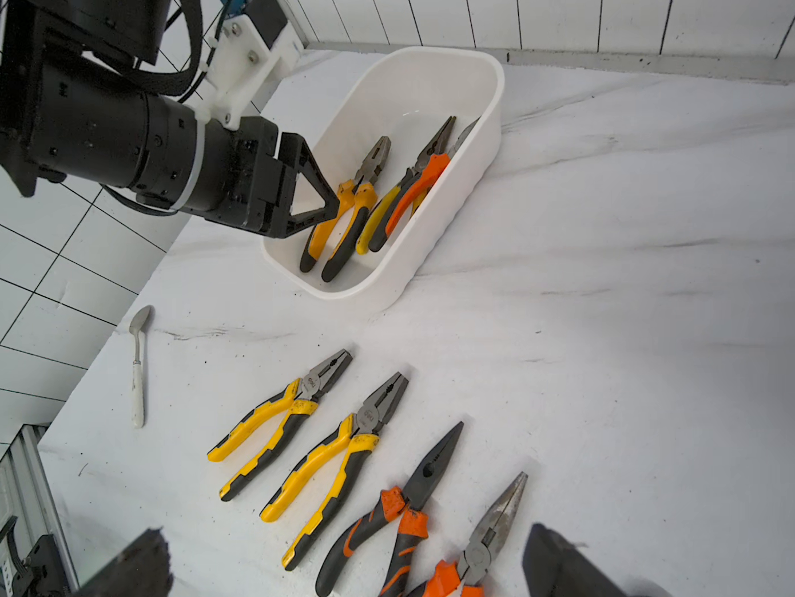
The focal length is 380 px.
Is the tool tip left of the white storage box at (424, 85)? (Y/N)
Y.
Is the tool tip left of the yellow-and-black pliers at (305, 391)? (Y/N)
N.
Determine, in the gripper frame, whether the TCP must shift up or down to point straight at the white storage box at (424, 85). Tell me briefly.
You'd move up.
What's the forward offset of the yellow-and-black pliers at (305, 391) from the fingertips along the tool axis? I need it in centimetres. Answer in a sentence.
The forward offset of the yellow-and-black pliers at (305, 391) from the gripper's fingertips along the approach axis is 24.0 centimetres.
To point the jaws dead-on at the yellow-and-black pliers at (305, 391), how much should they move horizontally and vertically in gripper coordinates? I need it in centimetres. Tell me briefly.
You'd move 4.3 centimetres to the left and 12.1 centimetres down.
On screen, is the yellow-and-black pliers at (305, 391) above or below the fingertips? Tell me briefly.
The yellow-and-black pliers at (305, 391) appears above the fingertips in the photo.
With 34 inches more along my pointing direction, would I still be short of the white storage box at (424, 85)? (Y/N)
N.
